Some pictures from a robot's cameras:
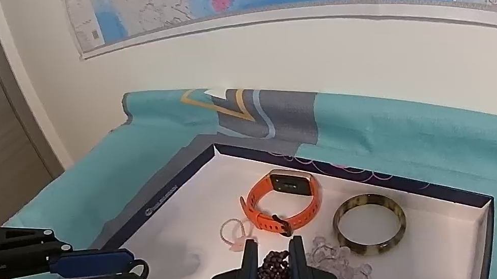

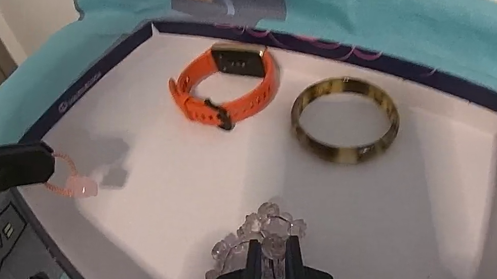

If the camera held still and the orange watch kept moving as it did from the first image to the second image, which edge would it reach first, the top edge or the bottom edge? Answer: The top edge.
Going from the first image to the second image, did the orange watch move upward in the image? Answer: Yes.
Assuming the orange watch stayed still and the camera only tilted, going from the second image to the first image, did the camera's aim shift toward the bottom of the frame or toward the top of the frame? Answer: Toward the top of the frame.
